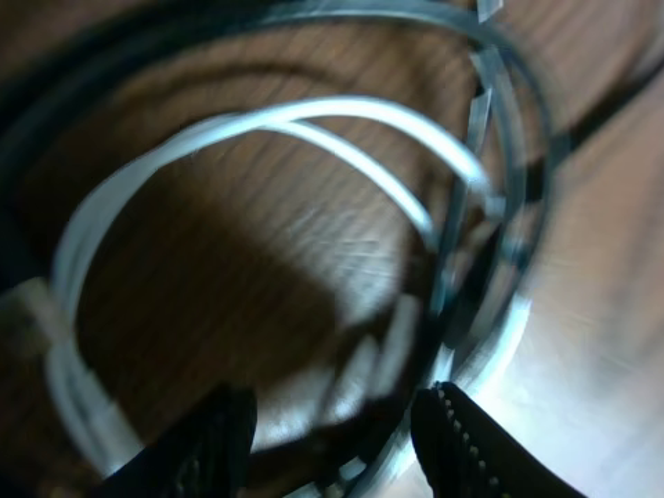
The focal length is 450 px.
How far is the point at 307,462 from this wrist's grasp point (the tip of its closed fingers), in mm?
31

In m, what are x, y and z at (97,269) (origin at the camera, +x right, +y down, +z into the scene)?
(-0.049, 0.004, 0.093)

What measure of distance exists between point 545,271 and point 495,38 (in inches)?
2.56

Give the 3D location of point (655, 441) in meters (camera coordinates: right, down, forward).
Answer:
(0.114, 0.068, 0.156)

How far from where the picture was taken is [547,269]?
0.420ft

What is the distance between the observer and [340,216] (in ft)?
0.351

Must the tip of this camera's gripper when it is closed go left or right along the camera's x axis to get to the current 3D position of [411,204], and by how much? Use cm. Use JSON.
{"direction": "right", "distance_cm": 1.9}

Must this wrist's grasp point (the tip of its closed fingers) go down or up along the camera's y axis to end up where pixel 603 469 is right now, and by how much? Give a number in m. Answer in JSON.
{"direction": "down", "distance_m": 0.041}

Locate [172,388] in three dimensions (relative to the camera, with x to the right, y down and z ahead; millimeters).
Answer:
(-36, 32, 102)

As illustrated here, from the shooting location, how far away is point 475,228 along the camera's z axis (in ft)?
0.386

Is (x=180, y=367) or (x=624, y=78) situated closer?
(x=180, y=367)

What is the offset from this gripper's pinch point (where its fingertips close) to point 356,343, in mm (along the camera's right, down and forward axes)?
(6, -10, 19)

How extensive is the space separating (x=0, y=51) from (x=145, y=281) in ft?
0.164

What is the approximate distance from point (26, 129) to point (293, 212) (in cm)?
5.4

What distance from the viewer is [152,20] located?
89mm

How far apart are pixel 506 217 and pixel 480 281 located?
1.8 centimetres

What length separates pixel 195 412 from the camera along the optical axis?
0.078 metres

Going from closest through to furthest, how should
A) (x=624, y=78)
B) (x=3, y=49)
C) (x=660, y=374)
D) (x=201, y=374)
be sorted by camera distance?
(x=3, y=49)
(x=201, y=374)
(x=624, y=78)
(x=660, y=374)

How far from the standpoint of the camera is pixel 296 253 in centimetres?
10.5

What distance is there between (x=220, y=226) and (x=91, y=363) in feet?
0.132

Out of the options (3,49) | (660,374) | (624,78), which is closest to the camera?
(3,49)

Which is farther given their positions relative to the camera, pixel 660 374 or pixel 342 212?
pixel 660 374

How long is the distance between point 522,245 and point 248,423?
85 millimetres

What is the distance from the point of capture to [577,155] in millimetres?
125

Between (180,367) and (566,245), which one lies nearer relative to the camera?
(180,367)

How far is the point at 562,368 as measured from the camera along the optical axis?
0.137 metres

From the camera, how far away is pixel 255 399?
4.27 inches
